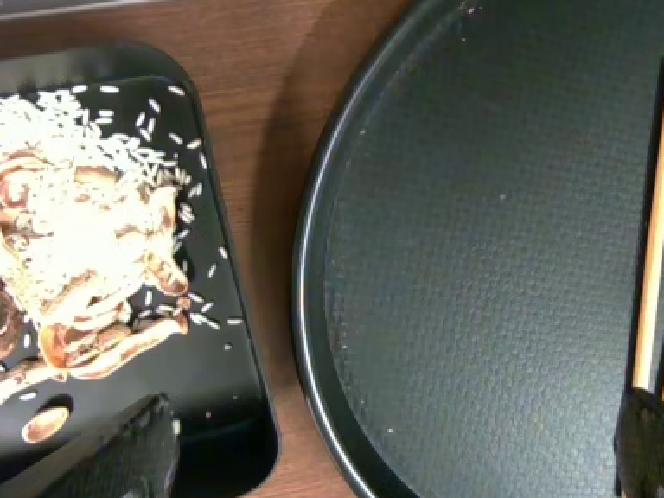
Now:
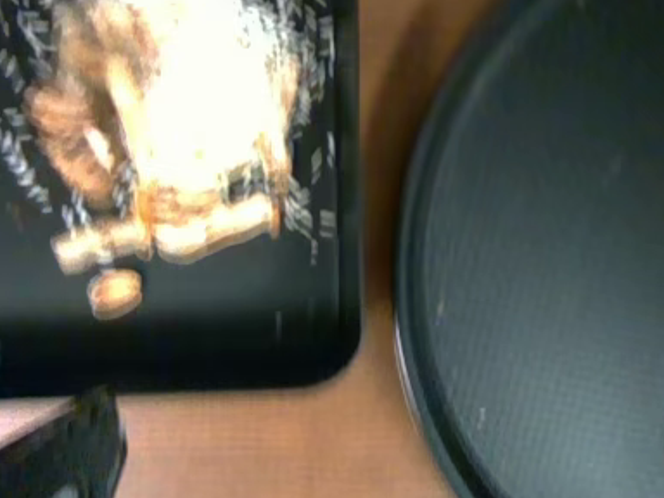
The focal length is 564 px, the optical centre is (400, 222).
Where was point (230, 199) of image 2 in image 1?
[136, 326]
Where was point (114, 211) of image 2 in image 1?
[24, 359]
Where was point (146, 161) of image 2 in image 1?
[40, 314]
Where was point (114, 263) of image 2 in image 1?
[38, 403]
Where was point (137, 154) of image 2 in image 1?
[29, 310]
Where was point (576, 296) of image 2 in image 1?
[473, 343]
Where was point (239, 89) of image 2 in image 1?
[119, 226]
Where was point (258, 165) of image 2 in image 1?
[155, 290]
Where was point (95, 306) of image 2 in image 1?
[27, 436]
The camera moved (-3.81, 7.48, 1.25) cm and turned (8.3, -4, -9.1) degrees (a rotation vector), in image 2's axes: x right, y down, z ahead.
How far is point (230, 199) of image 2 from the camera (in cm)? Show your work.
In image 1: (136, 326)
Lens distortion: small
Corrected for the turn = (136, 326) rotated by (-8.3, 4, 9.1) degrees = (155, 368)
Parallax in y = 368 - 199 = 169 px
Pixels from centre = 368 - 222 = 146 px
Depth = (focal length × move down - pixels from centre × move ahead) / parallax = (564 × 7.48 - 146 × 1.25) / 169 = (4218.72 - 182.5) / 169 = 4036.22 / 169 = 23.9 cm
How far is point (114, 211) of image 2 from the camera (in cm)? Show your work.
In image 1: (24, 359)
Lens distortion: small
Corrected for the turn = (24, 359) rotated by (-8.3, 4, 9.1) degrees = (43, 381)
Parallax in y = 381 - 211 = 170 px
Pixels from centre = 381 - 222 = 159 px
Depth = (focal length × move down - pixels from centre × move ahead) / parallax = (564 × 7.48 - 159 × 1.25) / 170 = (4218.72 - 198.75) / 170 = 4019.97 / 170 = 23.6 cm
